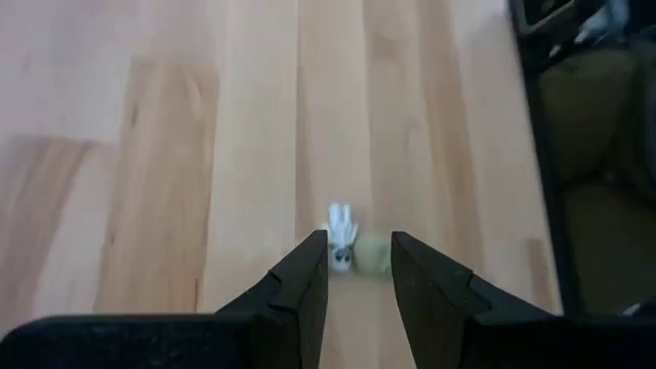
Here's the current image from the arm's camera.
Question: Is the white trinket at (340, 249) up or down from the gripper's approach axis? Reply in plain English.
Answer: You'd move down.

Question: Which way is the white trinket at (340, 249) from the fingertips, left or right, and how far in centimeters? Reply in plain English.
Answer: My estimate is 0.5 centimeters to the left.

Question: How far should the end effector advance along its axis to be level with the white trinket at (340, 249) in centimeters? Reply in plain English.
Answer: Approx. 5.4 centimeters.

